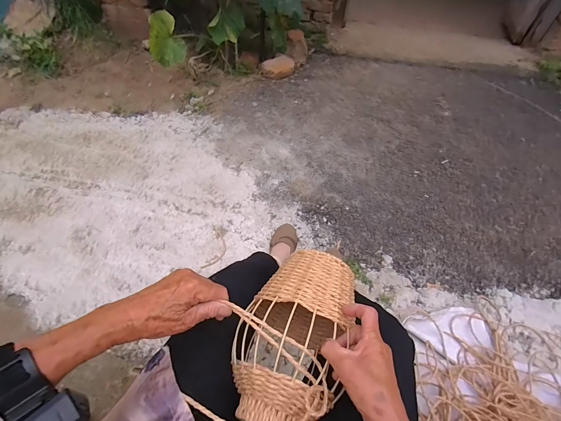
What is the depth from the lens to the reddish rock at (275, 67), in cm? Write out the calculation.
Opposite edges: (261, 74), (294, 62)
True size parallel to the image plane ≈ 20.6 cm
Size in the image = sqrt((294 - 261)^2 + (74 - 62)^2) = 35 px
Focal length ≈ 280 px
Distance = focal length * true size / size in the image = 280 * 20.6 / 35 = 164.8 cm
